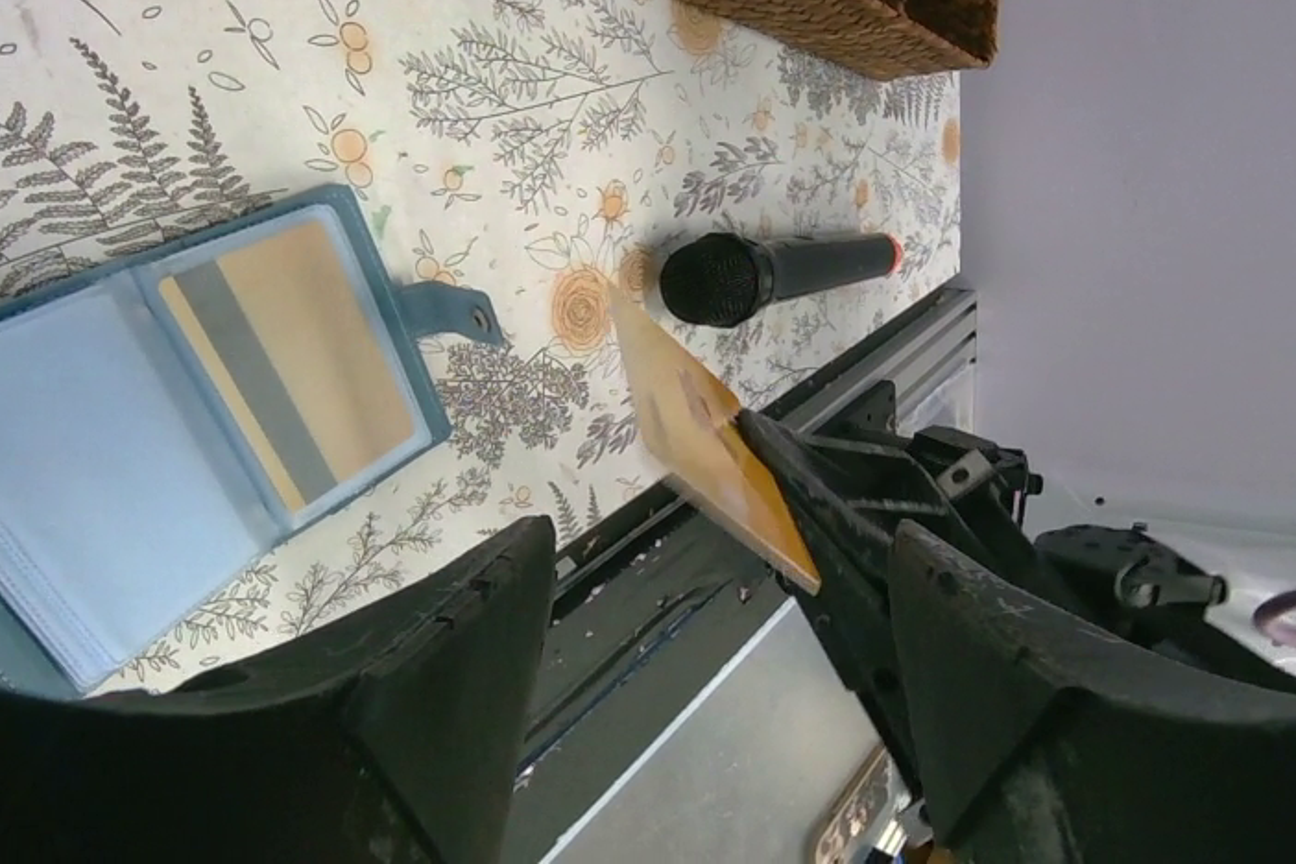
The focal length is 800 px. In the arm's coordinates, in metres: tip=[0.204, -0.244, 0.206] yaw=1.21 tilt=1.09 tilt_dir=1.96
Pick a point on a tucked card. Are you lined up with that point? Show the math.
Tucked card: pixel (292, 355)
Where the gripper would land if lowered vertically: (252, 412)
Gap right in the image ≈ 0.015 m
Gap up in the image ≈ 0.017 m
Image right, in the arm's axes = (cos(yaw), sin(yaw)) = (cos(1.21), sin(1.21)) = (0.353, 0.936)
Image up, in the arm's axes = (-sin(yaw), cos(yaw)) = (-0.936, 0.353)
Move = gap right * image right + gap up * image up = 0.015 * (0.353, 0.936) + 0.017 * (-0.936, 0.353) = (-0.011, 0.020) m
New position = tip + move = (0.204, -0.244) + (-0.011, 0.020) = (0.193, -0.224) m
Distance to move = sqrt((-0.011)^2 + 0.020^2) = 0.023 m
Lined up (within 0.02 m)? 0.023 >= 0.02, so no
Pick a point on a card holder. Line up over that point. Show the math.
Card holder: pixel (52, 458)
Where the gripper would land if lowered vertically: (252, 412)
Gap right in the image ≈ -0.054 m
Gap up in the image ≈ -0.002 m
Image right, in the arm's axes = (cos(yaw), sin(yaw)) = (cos(1.21), sin(1.21)) = (0.353, 0.936)
Image up, in the arm's axes = (-sin(yaw), cos(yaw)) = (-0.936, 0.353)
Move = gap right * image right + gap up * image up = -0.054 * (0.353, 0.936) + (-0.002) * (-0.936, 0.353) = (-0.017, -0.051) m
New position = tip + move = (0.204, -0.244) + (-0.017, -0.051) = (0.187, -0.295) m
Distance to move = sqrt((-0.017)^2 + (-0.051)^2) = 0.054 m
Lined up before moving (within 0.02 m)? 0.054 >= 0.02, so no
